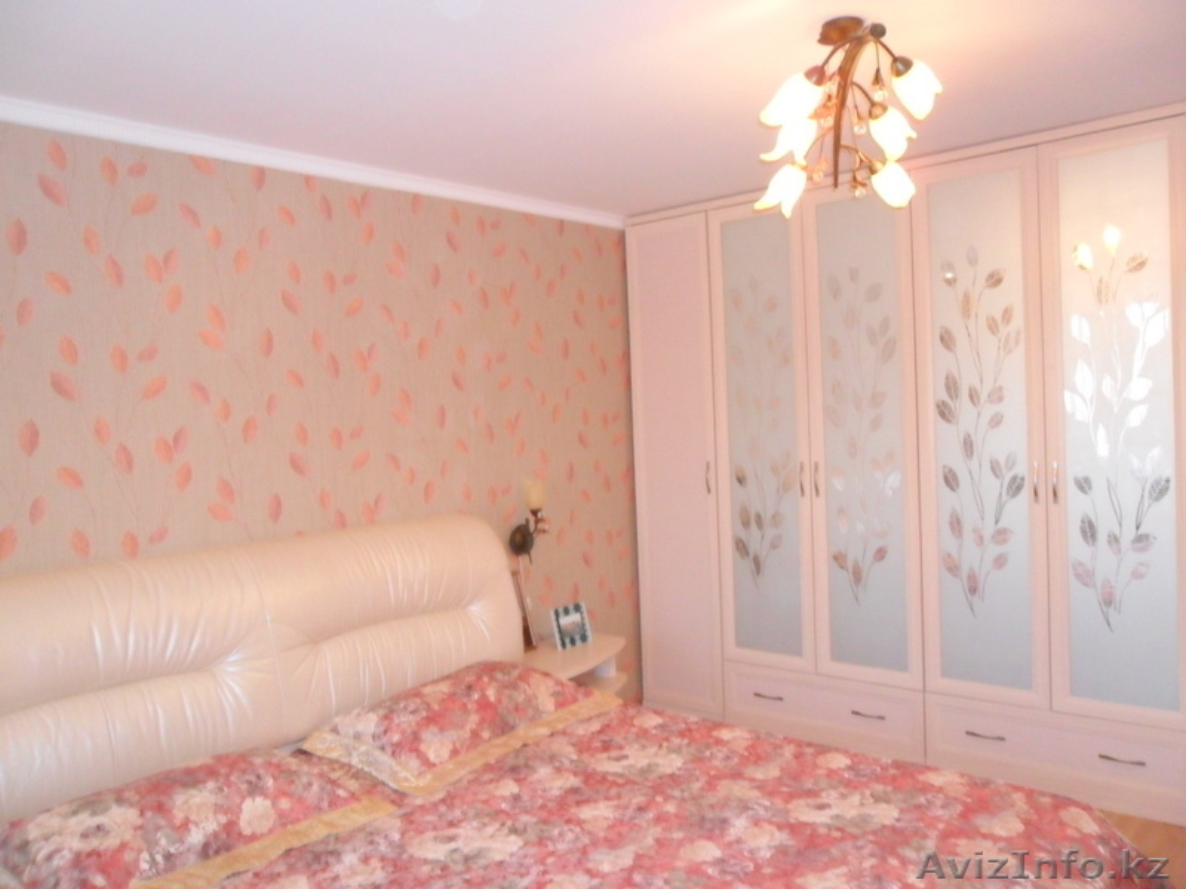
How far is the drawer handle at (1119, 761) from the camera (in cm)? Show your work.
Endpoints: (1098, 756), (1147, 765)
Actual size ≈ 18.1 cm
Size in pixels = √((1147 − 1098)² + (765 − 756)²) = 50 px
Focal length ≈ 930 px
Depth = focal length × actual size / size in pixels = 930 × 18.1 / 50 = 336.7 cm
